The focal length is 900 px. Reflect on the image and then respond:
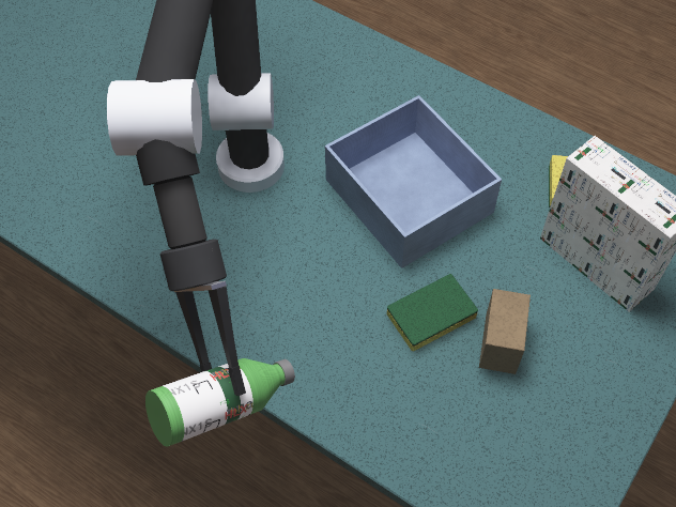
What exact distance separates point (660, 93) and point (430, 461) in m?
1.725

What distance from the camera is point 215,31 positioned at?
1.261 metres

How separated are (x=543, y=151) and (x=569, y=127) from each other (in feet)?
0.234

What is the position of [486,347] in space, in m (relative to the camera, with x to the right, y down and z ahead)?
(0.203, 0.128, 1.223)

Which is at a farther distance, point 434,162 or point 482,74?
point 482,74

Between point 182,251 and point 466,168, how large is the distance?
0.589 meters

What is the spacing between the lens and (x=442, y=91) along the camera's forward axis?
1565 millimetres

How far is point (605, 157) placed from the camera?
1.227 m

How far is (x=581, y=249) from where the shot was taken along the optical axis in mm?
1328

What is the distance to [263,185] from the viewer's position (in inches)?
56.69

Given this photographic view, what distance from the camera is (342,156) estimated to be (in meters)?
1.434

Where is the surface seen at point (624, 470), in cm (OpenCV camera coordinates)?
(38.6, 29.2, 119.6)

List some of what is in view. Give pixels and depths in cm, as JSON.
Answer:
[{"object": "box", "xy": [615, 223], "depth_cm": 122.7}, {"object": "sponge", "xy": [431, 311], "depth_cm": 130.3}, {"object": "bottle", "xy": [212, 399], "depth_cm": 98.9}]

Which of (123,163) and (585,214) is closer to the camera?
(585,214)

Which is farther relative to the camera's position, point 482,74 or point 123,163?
point 482,74

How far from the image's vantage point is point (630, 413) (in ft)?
4.068

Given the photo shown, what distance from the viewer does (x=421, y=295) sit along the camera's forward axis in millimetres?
1317

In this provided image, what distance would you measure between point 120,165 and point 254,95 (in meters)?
0.307
